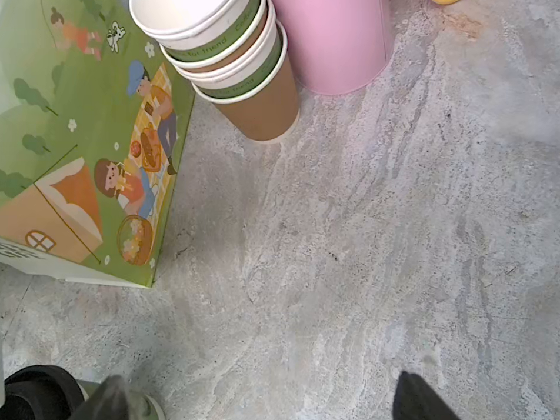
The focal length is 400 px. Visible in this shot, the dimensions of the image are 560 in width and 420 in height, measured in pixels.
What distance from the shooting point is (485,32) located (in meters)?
0.358

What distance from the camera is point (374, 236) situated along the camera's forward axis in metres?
0.330

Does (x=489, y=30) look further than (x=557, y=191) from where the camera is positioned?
Yes

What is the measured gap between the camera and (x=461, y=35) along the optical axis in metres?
0.364

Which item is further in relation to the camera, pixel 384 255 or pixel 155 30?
pixel 384 255

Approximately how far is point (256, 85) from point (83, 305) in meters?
0.268

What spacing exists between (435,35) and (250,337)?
0.308 metres

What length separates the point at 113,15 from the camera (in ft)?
1.059

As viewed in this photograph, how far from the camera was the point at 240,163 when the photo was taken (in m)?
0.393

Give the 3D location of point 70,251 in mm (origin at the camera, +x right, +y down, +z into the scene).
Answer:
(-154, 27, 287)

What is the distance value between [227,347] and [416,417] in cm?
26.7

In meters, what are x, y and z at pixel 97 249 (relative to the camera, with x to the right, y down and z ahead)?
(-0.145, 0.028, 0.311)

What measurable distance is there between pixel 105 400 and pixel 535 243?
0.989ft

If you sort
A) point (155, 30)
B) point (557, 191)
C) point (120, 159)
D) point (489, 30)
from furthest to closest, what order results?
point (489, 30) > point (120, 159) > point (557, 191) > point (155, 30)

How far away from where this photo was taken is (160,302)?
0.370 meters

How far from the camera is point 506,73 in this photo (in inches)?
13.36

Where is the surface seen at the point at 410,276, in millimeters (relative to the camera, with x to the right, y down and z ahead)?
(98, 45, 312)

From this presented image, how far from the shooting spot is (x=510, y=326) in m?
0.284

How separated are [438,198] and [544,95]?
117mm

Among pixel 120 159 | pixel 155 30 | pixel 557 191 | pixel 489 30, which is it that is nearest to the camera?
pixel 155 30

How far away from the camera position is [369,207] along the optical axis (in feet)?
1.111

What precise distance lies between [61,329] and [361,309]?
0.292 metres
